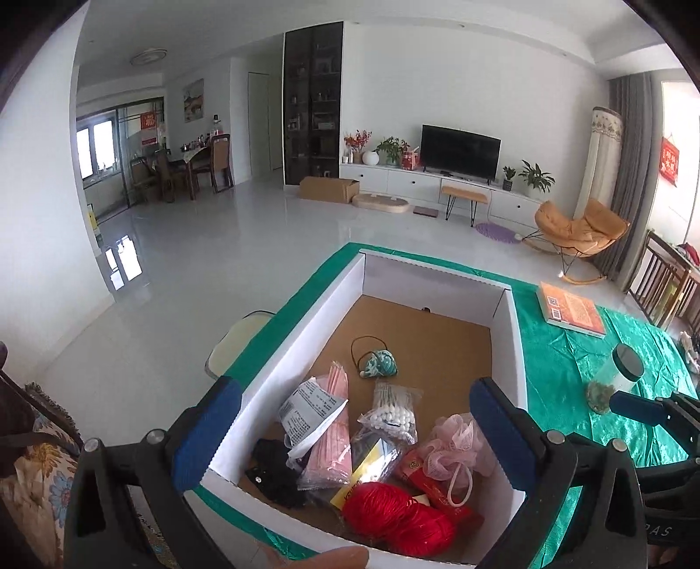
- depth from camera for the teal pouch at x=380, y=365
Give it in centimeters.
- The depth is 40.2 cm.
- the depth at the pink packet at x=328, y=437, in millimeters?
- Somewhere near 268 mm.
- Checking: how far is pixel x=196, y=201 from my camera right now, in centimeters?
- It's roughly 312.6 cm from the lens.
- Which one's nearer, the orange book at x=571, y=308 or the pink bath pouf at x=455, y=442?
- The pink bath pouf is closer.
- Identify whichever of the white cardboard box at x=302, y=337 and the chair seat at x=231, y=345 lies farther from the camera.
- That's the chair seat.
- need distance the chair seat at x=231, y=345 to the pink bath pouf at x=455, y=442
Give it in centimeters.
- Just about 76.4 cm.
